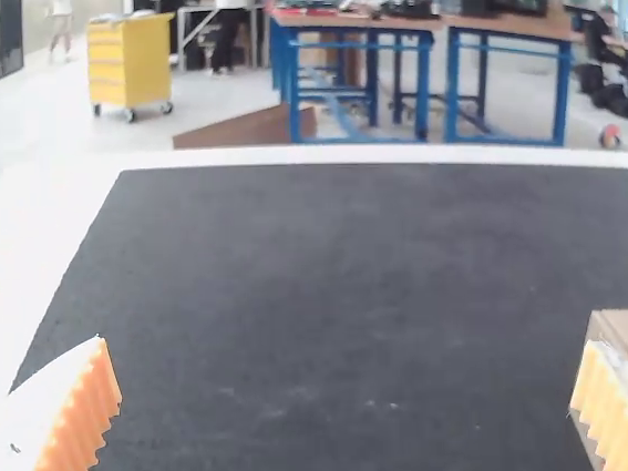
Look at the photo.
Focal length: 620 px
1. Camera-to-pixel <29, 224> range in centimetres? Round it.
About 75 cm.
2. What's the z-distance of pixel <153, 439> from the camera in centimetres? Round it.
About 39 cm.
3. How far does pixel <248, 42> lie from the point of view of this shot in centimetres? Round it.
About 734 cm.
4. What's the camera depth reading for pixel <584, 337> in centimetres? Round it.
About 51 cm.
